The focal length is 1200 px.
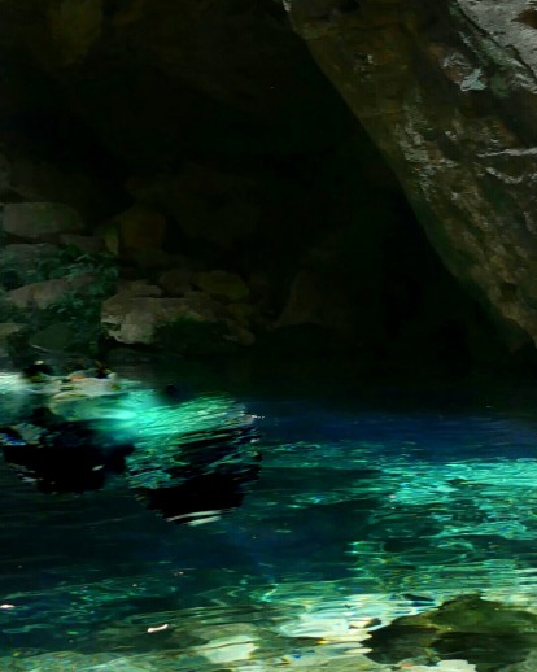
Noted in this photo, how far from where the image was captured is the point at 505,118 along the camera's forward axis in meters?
10.8

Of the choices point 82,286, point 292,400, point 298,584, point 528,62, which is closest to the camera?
point 298,584

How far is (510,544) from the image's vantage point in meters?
6.39

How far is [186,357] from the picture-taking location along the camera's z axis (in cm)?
1647

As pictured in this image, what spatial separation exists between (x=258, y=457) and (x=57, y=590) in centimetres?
333

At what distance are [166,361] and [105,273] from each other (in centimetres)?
225

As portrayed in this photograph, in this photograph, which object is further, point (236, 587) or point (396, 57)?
point (396, 57)

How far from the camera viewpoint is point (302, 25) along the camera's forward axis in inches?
467

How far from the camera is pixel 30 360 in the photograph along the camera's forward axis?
1593cm

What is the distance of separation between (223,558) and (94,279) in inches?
455

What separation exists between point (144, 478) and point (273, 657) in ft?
13.4

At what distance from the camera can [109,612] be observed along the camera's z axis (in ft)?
18.4

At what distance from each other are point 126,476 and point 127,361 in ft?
23.6

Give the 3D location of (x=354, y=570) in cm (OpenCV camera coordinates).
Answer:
(44, 120, 612)

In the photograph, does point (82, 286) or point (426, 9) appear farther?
point (82, 286)

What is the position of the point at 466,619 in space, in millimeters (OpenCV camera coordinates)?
(860, 1235, 5160)

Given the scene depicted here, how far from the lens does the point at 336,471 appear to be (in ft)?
28.2

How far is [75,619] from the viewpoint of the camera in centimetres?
554

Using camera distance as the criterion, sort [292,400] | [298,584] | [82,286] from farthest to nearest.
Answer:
[82,286], [292,400], [298,584]

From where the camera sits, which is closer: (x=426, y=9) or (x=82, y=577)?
(x=82, y=577)

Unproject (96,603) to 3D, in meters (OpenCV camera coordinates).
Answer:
(-0.82, 1.28, 5.79)

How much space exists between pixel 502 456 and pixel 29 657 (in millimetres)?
4742

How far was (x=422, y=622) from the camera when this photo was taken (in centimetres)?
518
